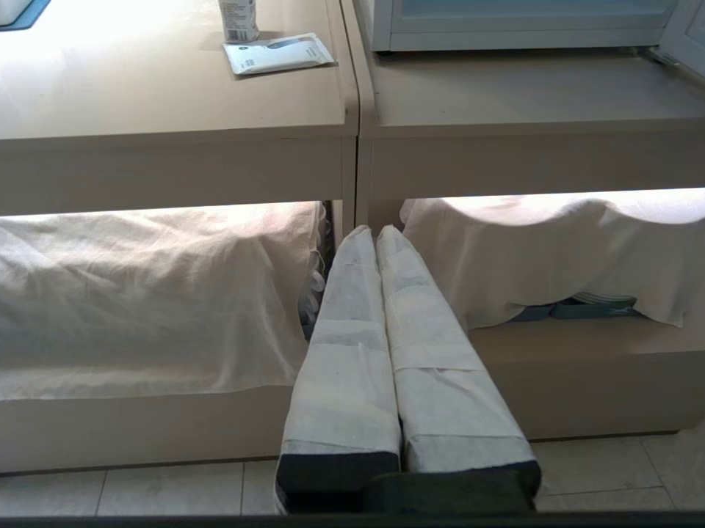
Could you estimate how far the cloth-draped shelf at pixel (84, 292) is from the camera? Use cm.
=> 77.6 cm
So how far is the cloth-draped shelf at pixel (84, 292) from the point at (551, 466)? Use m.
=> 1.076 m
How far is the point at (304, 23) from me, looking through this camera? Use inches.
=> 26.4 in
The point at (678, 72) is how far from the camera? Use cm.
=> 58.2 cm
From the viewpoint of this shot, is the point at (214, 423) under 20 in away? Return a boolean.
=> False
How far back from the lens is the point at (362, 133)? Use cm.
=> 49.2 cm
